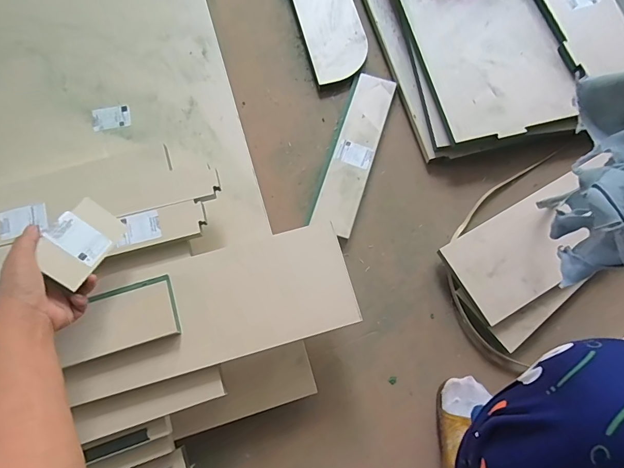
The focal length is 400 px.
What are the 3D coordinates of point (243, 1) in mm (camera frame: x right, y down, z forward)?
(-125, -423, 737)

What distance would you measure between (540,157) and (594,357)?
0.500 m

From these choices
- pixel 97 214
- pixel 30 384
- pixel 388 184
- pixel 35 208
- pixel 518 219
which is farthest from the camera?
pixel 388 184

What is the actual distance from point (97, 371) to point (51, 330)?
0.319ft

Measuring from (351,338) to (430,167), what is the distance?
308mm

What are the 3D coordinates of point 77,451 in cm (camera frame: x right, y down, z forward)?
(-17.0, 15.8, 29.7)

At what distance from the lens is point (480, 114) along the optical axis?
63.3 centimetres

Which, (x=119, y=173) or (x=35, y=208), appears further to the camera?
(x=119, y=173)

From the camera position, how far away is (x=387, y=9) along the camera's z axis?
0.705 m

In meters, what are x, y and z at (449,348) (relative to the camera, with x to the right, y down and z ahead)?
(0.202, 0.168, 0.585)

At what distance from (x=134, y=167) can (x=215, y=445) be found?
0.420m

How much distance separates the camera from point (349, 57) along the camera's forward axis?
69.9 centimetres

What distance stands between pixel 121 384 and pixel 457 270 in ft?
1.533

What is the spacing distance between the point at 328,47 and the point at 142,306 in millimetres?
521

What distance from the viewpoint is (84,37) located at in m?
0.669

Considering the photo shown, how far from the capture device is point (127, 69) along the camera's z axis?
26.01 inches

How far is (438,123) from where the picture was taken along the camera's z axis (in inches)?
25.32

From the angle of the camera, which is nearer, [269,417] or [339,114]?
[269,417]

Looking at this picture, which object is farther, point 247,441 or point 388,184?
point 388,184

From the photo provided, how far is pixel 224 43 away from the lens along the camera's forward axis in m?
0.715

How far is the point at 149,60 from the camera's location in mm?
664

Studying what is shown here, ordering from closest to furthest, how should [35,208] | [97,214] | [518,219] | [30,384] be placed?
[30,384] → [97,214] → [35,208] → [518,219]

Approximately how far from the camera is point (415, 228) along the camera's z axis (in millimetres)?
637
